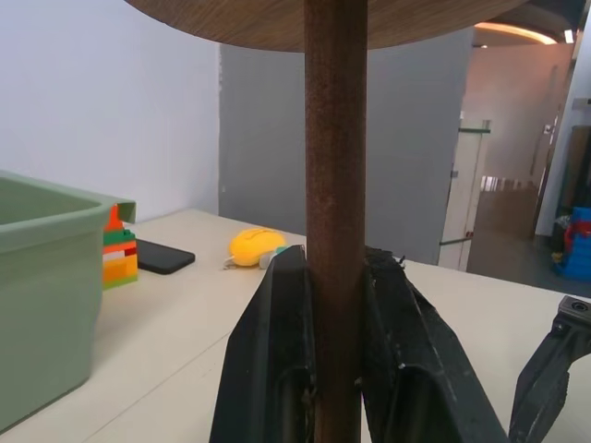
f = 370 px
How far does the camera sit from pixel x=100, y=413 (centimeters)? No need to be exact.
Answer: Pixel x=100, y=413 sits about 27 cm away.
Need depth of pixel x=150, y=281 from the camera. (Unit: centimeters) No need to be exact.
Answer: Roughly 48 cm from the viewpoint.
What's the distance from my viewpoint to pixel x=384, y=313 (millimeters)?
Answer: 64 mm.
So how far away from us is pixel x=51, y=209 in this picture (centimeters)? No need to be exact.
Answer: Depth: 32 cm.
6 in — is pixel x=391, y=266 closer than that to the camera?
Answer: yes
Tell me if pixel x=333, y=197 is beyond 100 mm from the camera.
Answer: no
